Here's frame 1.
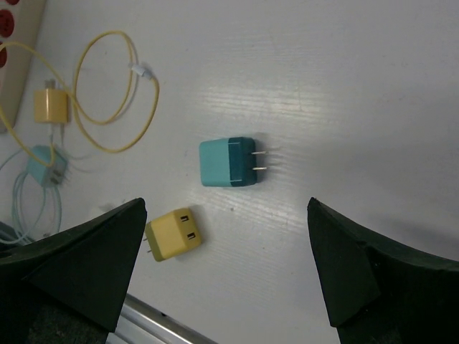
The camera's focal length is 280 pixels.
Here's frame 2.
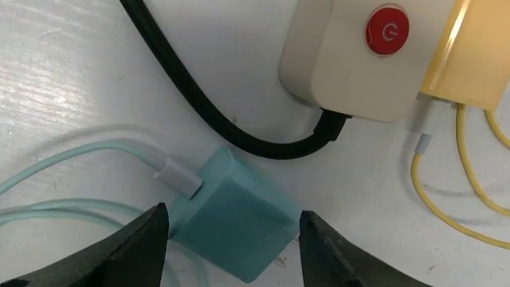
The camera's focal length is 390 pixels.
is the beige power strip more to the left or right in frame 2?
right
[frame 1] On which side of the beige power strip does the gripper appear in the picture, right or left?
right
